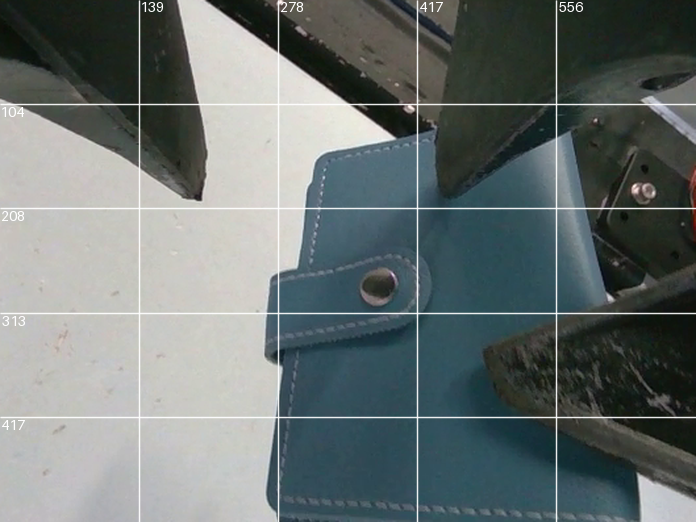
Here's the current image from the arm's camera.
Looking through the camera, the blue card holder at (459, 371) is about 12.5 centimeters away.
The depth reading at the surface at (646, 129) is 37.8 centimeters.
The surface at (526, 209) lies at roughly 13.5 centimeters from the camera.
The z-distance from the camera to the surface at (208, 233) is 27.7 centimeters.
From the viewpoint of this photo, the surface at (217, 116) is 29.3 centimeters away.
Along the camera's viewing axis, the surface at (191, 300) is 26.7 centimeters out.
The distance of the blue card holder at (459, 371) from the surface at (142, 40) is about 9.1 centimeters.
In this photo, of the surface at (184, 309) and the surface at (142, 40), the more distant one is the surface at (184, 309).
